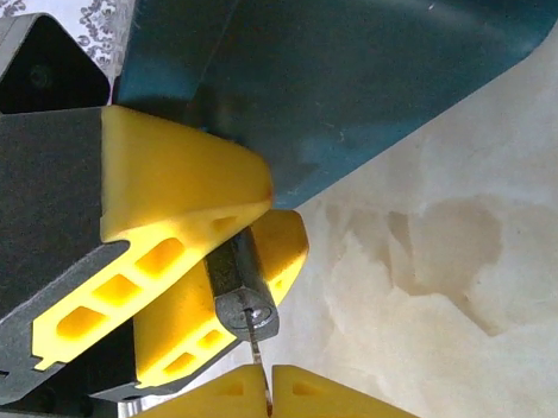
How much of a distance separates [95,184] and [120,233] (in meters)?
0.01

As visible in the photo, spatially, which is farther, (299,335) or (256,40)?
(299,335)

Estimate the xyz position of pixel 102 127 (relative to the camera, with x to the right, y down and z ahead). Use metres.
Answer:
(-0.035, -0.016, 0.091)

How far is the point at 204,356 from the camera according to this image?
132 mm

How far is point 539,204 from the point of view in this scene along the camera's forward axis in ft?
0.30

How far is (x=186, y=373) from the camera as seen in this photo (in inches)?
5.25

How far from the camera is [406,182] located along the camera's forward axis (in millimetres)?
130

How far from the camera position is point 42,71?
15.9cm

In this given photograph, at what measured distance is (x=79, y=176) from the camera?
0.09 meters

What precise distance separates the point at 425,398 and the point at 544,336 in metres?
0.04

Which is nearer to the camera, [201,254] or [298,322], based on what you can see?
[201,254]

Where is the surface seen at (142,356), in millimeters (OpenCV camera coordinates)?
(-36, 39, 122)

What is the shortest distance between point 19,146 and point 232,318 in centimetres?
5.9

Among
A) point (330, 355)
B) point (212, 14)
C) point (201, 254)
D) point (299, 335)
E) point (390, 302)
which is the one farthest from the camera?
point (299, 335)

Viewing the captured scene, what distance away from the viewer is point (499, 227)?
0.331 ft

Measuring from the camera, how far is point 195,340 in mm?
121

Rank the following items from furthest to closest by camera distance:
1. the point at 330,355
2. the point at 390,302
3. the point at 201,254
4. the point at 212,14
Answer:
the point at 330,355 → the point at 390,302 → the point at 201,254 → the point at 212,14

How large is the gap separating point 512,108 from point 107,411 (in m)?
0.14

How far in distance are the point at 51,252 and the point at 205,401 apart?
0.125 feet

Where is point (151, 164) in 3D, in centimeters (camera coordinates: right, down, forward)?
(-2.5, -0.9, 9.0)

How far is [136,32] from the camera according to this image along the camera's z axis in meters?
0.08

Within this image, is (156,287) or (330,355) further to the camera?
(330,355)
